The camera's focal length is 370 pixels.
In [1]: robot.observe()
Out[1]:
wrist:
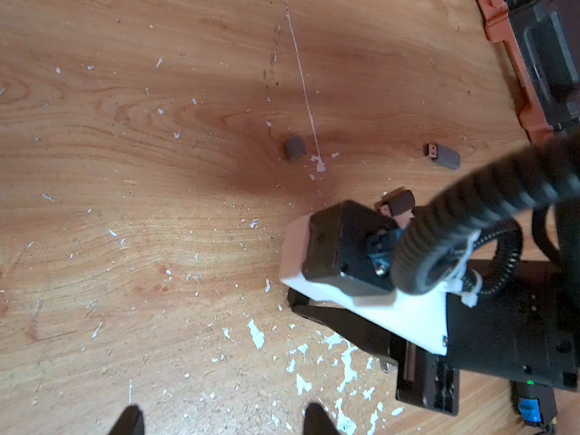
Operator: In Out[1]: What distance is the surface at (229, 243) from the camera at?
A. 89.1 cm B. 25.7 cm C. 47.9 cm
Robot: B. 25.7 cm
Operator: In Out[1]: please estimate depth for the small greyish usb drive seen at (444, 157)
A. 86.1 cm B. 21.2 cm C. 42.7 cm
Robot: C. 42.7 cm
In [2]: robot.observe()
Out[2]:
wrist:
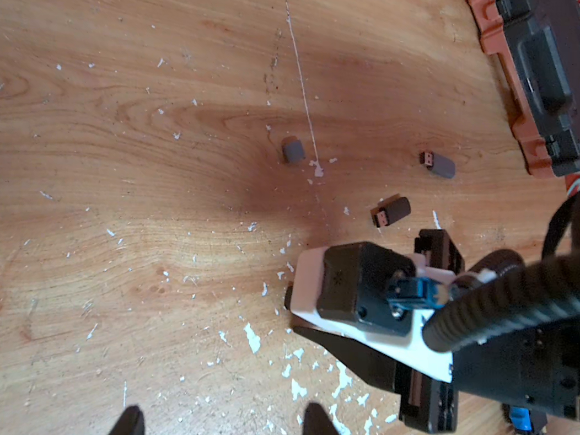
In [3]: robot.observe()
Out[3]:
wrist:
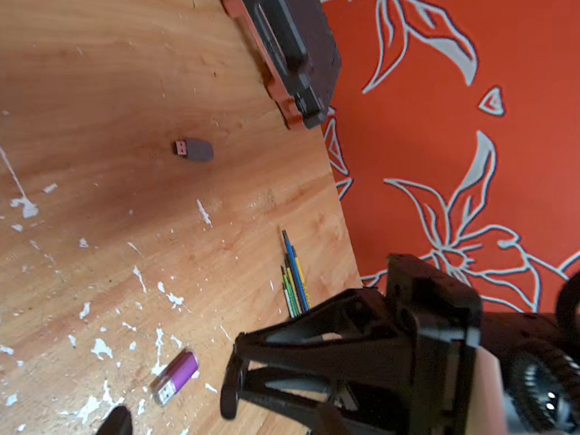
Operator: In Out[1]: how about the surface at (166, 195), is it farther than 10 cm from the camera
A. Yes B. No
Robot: A. Yes
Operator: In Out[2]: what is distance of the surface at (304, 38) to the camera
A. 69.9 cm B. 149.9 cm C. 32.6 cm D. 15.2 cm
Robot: C. 32.6 cm
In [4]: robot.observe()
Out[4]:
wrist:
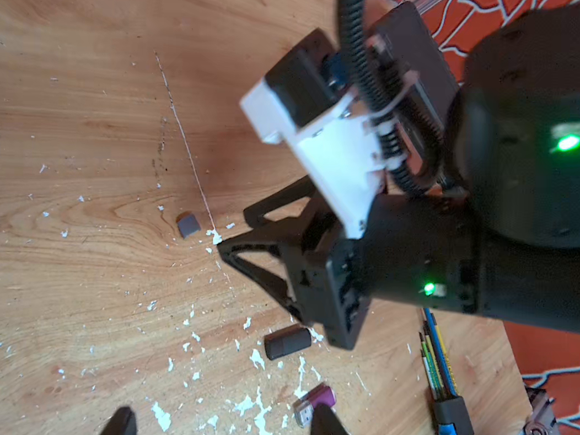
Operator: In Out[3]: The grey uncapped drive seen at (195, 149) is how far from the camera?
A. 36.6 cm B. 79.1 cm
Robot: A. 36.6 cm
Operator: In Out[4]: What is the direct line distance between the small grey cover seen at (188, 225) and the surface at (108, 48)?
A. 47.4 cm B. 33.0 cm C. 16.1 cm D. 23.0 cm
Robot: C. 16.1 cm
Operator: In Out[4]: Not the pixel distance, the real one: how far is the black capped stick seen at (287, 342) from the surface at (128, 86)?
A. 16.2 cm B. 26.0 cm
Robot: B. 26.0 cm
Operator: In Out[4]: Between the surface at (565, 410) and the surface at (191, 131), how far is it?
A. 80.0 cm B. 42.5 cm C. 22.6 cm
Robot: A. 80.0 cm
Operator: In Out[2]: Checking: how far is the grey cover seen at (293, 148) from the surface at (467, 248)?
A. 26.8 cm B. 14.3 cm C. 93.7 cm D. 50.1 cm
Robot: A. 26.8 cm
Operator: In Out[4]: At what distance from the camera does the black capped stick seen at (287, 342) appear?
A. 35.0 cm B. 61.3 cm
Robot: A. 35.0 cm
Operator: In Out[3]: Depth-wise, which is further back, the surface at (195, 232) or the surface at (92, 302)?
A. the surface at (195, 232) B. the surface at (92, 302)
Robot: A. the surface at (195, 232)
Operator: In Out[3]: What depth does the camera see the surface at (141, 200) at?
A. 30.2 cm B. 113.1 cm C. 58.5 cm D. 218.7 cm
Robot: A. 30.2 cm
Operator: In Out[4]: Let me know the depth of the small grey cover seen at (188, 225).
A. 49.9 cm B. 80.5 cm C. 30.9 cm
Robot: C. 30.9 cm
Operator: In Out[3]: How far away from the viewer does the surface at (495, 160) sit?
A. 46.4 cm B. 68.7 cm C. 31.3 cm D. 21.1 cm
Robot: B. 68.7 cm
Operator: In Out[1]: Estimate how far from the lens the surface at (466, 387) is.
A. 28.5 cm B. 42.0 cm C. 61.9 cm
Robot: B. 42.0 cm
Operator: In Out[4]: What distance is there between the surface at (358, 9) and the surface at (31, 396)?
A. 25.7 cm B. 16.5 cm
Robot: A. 25.7 cm
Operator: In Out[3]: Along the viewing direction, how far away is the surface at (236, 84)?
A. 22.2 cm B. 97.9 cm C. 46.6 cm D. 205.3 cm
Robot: C. 46.6 cm
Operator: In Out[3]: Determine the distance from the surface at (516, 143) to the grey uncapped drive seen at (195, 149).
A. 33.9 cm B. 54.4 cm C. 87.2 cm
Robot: B. 54.4 cm
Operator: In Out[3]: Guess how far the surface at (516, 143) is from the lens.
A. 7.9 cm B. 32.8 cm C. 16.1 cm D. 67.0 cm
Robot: D. 67.0 cm
